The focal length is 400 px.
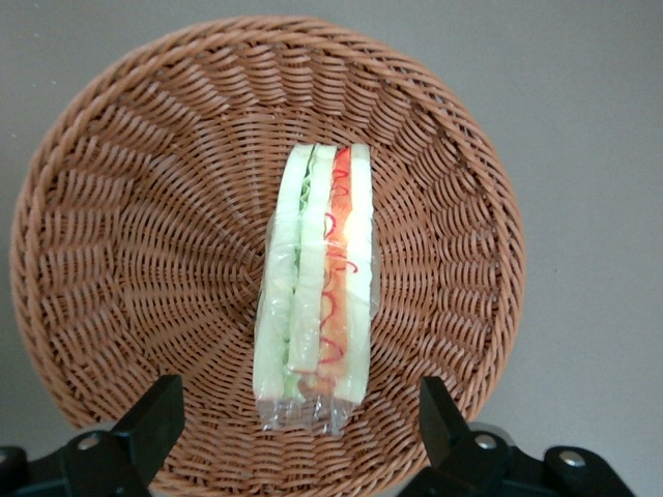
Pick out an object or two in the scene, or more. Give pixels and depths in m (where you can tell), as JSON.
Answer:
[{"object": "reddish-brown wicker basket", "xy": [134, 239], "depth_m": 0.262}, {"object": "clear-wrapped sandwich", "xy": [318, 285]}]

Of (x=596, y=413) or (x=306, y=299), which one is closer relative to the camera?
(x=306, y=299)

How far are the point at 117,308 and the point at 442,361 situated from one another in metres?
0.219

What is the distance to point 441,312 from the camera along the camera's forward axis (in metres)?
0.274

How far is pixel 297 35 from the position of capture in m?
0.209

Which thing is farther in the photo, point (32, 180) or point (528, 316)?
point (528, 316)

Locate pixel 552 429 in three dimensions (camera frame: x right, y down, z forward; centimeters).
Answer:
(17.2, 13.8, 31.4)

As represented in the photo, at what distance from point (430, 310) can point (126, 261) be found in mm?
206

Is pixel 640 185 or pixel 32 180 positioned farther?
pixel 640 185

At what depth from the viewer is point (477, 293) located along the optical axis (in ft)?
0.821

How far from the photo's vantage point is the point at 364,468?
0.253m

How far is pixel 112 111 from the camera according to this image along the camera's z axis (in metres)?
0.219

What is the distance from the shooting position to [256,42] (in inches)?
8.39

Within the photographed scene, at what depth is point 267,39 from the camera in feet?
0.688

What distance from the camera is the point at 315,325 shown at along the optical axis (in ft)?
0.554

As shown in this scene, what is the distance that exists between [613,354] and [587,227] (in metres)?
0.103

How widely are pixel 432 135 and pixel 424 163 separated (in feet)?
0.072

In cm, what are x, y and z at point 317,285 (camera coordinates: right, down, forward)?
(-0.7, 1.4, 17.9)
